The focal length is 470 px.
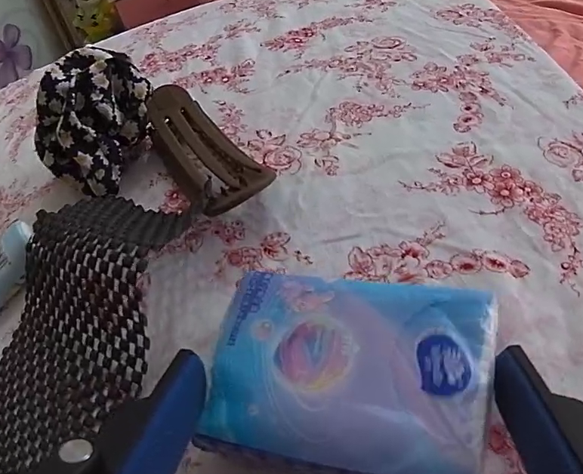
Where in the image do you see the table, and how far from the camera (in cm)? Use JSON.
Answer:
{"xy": [392, 88], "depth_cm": 21.6}

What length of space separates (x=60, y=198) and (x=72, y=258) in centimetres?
8.3

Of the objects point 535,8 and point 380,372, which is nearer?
point 380,372

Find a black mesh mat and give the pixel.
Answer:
(66,344)

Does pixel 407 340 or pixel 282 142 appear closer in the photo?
pixel 407 340

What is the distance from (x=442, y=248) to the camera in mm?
149

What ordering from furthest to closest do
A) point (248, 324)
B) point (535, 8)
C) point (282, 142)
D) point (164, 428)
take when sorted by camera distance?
point (535, 8) > point (282, 142) > point (248, 324) > point (164, 428)

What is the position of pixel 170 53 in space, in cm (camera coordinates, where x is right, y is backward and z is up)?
(-9.0, -31.0, 13.2)

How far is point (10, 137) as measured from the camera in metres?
0.303

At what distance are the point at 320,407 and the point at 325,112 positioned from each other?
149 mm

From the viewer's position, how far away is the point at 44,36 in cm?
185.1

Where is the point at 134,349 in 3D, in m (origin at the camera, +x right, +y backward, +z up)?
(-0.052, -0.144, -0.036)

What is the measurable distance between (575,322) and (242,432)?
0.101 metres

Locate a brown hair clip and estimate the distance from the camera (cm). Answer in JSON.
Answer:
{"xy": [204, 156], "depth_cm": 19.7}

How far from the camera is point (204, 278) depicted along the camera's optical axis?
166 millimetres

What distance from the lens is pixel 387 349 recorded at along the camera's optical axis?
0.354ft

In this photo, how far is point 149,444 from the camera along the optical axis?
8.2cm

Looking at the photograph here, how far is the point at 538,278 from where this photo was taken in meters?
0.132

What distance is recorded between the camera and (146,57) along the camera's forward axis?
12.51 inches

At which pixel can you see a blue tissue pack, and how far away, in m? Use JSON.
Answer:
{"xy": [355, 367], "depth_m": 0.107}

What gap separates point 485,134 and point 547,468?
0.474ft

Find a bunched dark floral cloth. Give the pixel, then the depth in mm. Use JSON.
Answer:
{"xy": [90, 118], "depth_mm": 195}
